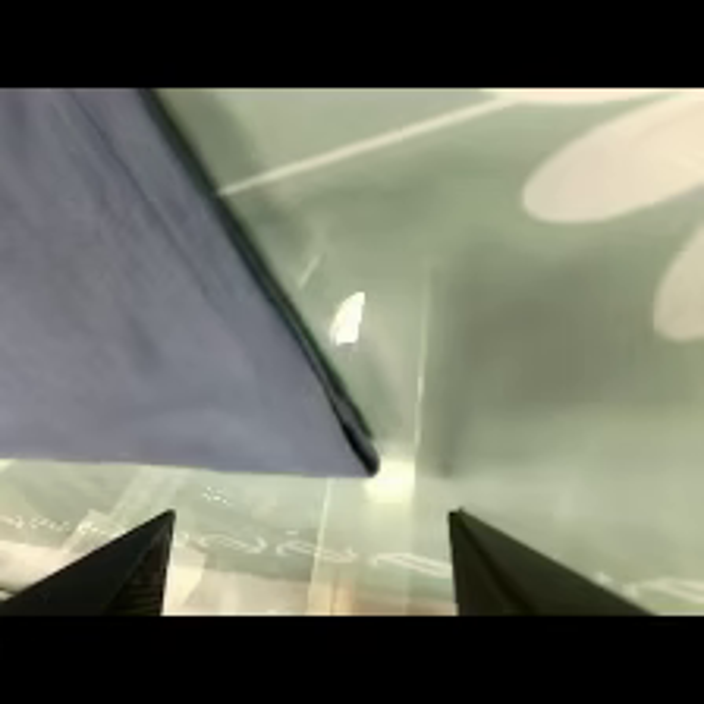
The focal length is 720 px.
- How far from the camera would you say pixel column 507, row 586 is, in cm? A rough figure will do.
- I'd say 16 cm.
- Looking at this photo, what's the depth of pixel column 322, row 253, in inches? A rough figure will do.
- The camera is 6 in from pixel column 322, row 253.
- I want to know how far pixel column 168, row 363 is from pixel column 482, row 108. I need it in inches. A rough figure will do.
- Roughly 5 in in a straight line.
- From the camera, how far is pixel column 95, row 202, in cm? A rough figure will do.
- It's about 17 cm away.
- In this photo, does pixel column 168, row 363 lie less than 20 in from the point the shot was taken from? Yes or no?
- Yes
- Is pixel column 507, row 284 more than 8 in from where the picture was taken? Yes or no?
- No
